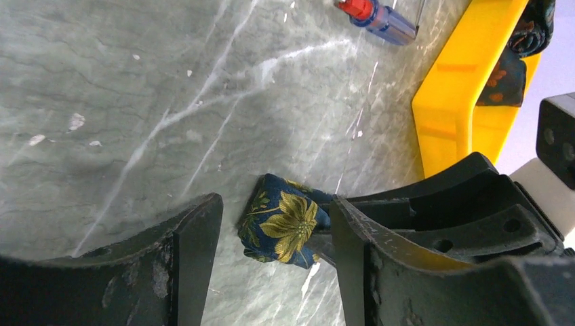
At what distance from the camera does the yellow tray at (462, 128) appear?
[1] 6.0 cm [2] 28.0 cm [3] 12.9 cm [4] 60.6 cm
2
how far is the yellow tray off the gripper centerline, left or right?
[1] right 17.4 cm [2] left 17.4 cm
1
